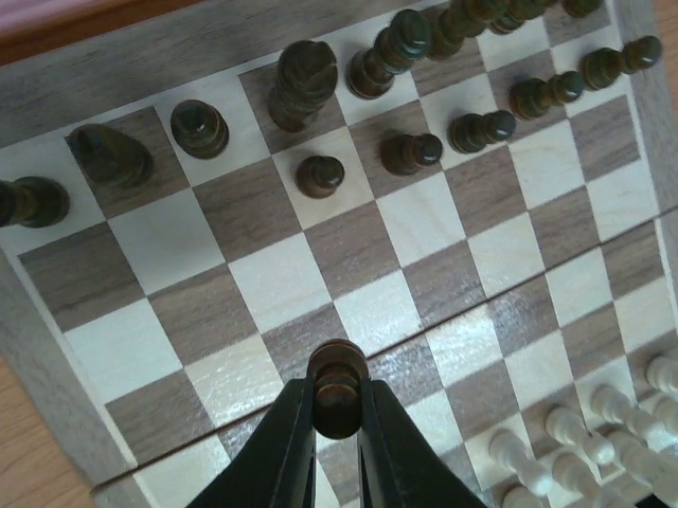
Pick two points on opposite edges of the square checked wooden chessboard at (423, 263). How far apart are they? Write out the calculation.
Actual span ≈ 25.5 cm
Edges: (64, 347), (657, 209)
Span in pixels = √((657 − 64)² + (347 − 209)²) = 609 px
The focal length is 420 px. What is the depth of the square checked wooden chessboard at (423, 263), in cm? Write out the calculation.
Depth = focal length × actual span ÷ span in pixels = 420 × 25.5 ÷ 609 = 17.6 cm
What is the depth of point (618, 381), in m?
0.20
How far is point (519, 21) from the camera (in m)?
0.15
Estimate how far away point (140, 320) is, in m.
0.15
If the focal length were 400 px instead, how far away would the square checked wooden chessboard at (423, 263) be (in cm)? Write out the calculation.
Depth = focal length × actual span ÷ span in pixels = 400 × 25.5 ÷ 609 = 16.7 cm
